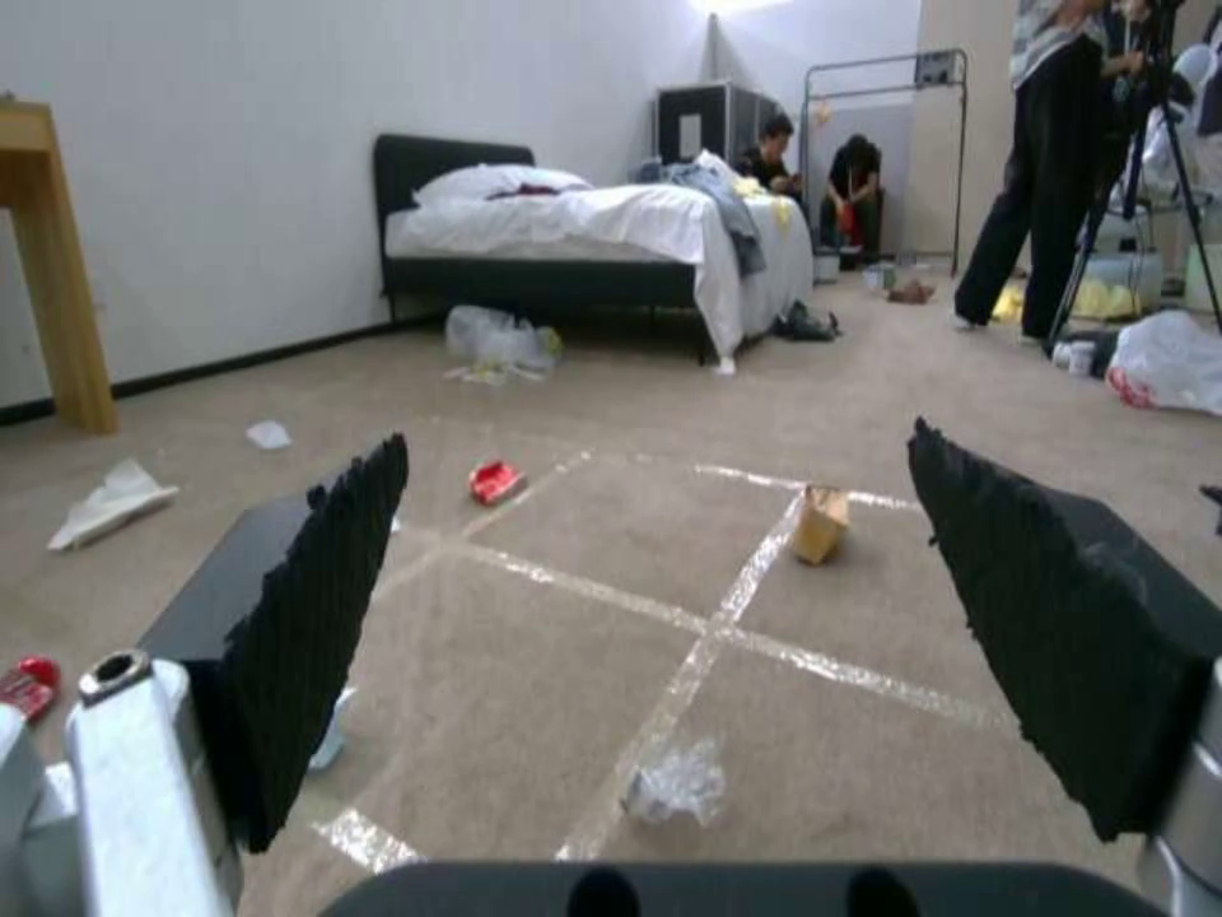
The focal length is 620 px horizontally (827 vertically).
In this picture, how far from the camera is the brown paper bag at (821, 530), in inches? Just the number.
46.5

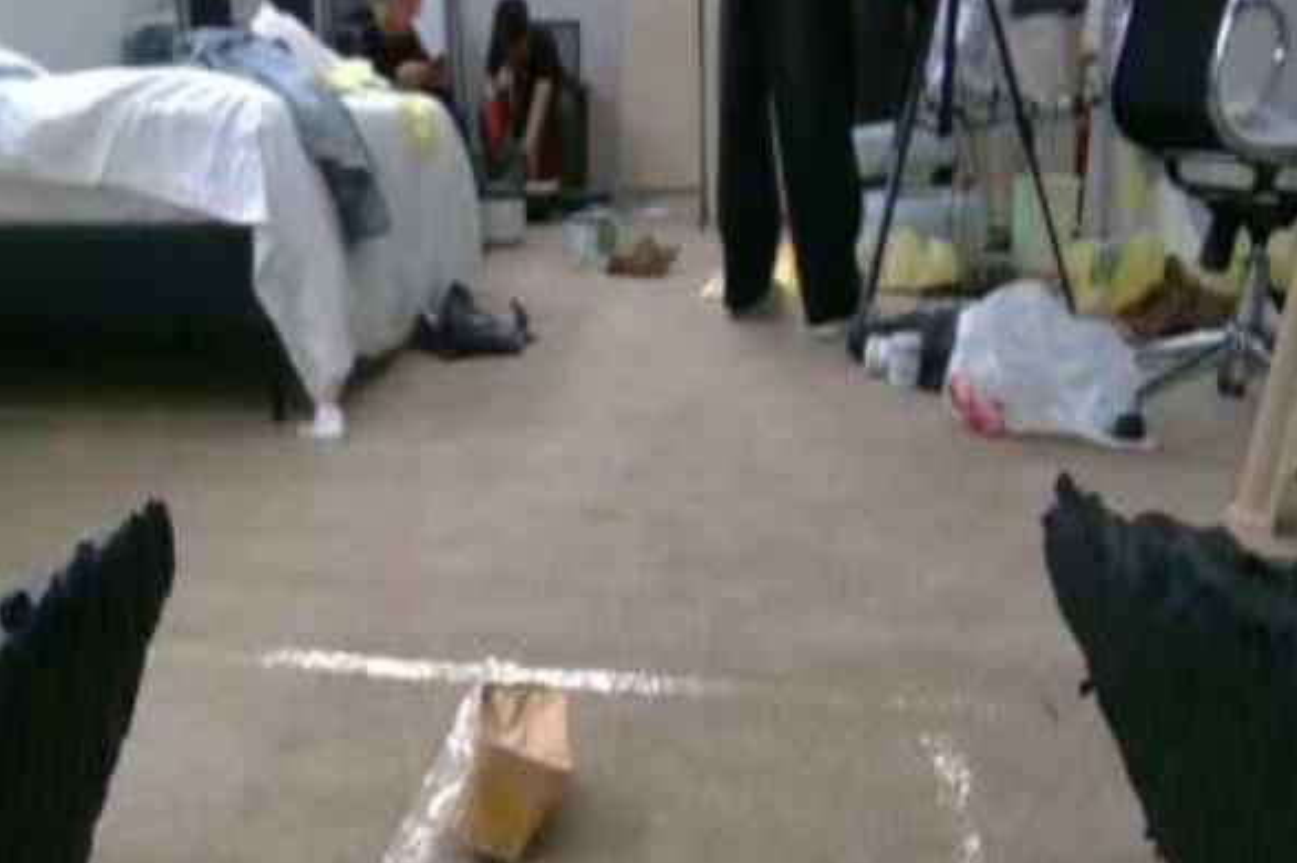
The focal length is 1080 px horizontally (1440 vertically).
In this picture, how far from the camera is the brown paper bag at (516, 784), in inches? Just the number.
38.6

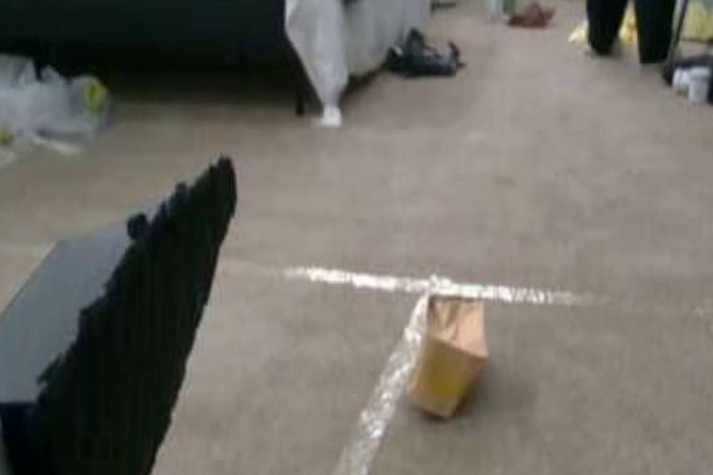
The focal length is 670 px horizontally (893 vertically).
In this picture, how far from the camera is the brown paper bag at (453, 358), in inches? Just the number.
36.2

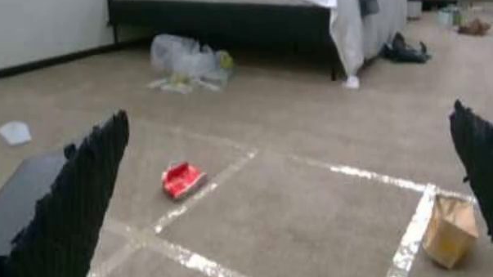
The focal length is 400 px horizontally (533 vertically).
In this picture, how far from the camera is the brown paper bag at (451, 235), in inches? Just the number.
35.5

